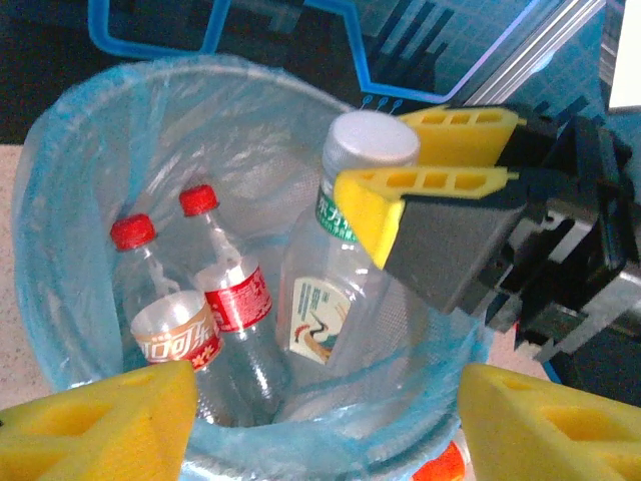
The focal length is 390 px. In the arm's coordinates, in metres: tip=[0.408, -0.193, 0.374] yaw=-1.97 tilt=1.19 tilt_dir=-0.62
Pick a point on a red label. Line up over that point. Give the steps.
Red label: pixel (238, 306)
Spot straight below the gripper: (228, 437)
Error right in the picture ~ 0.035 m
Error up in the picture ~ 0.134 m
Picture right, in the arm's axes = (cos(yaw), sin(yaw)) = (cos(-1.97), sin(-1.97)) = (-0.389, -0.921)
Picture up, in the arm's axes = (-sin(yaw), cos(yaw)) = (0.921, -0.389)
Move = error right * picture right + error up * picture up = 0.035 * (-0.389, -0.921) + 0.134 * (0.921, -0.389) = (0.110, -0.084) m
New position = tip + move = (0.408, -0.193) + (0.110, -0.084) = (0.518, -0.277) m
Length of the move = sqrt(0.110**2 + (-0.084)**2) = 0.138 m
Lined up already (within 0.02 m)? 0.138 >= 0.02, so no
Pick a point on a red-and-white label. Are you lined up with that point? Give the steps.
Red-and-white label: pixel (194, 341)
Spot straight below the gripper: (228, 437)
Error right in the picture ~ 0.004 m
Error up in the picture ~ 0.094 m
Picture right, in the arm's axes = (cos(yaw), sin(yaw)) = (cos(-1.97), sin(-1.97)) = (-0.389, -0.921)
Picture up, in the arm's axes = (-sin(yaw), cos(yaw)) = (0.921, -0.389)
Move = error right * picture right + error up * picture up = 0.004 * (-0.389, -0.921) + 0.094 * (0.921, -0.389) = (0.085, -0.040) m
New position = tip + move = (0.408, -0.193) + (0.085, -0.040) = (0.493, -0.233) m
Length of the move = sqrt(0.085**2 + (-0.040)**2) = 0.094 m
Lined up (within 0.02 m)? 0.094 >= 0.02, so no
